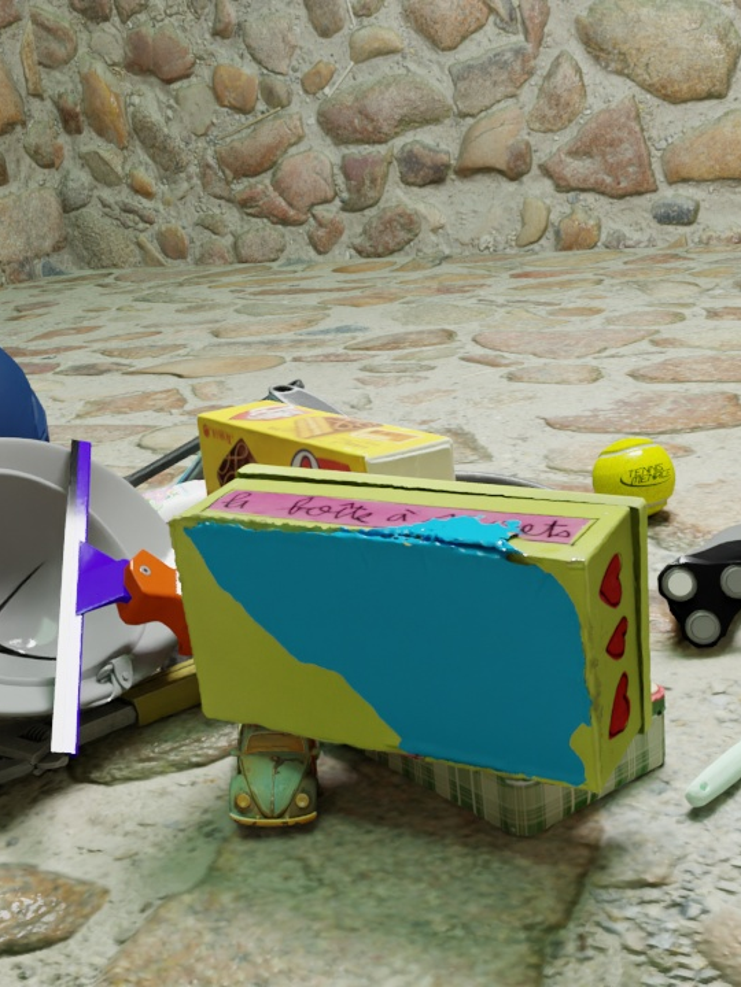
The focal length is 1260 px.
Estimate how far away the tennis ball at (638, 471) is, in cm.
101.7
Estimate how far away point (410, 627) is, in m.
0.568
